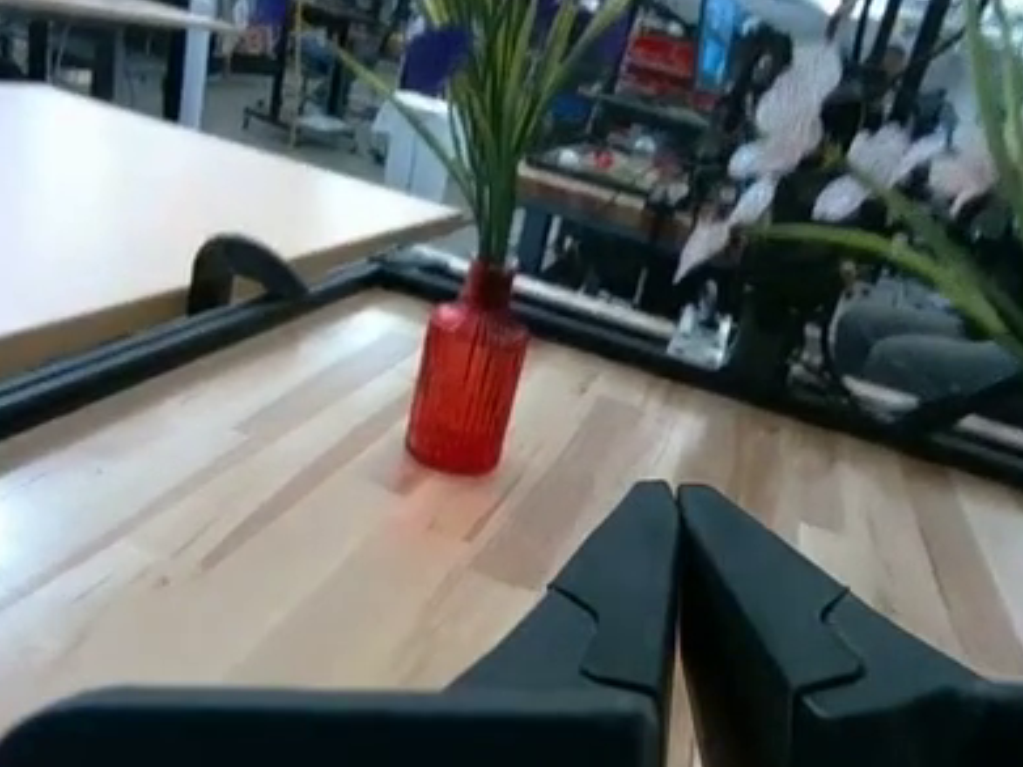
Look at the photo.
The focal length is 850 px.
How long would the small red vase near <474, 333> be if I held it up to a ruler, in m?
0.125 m
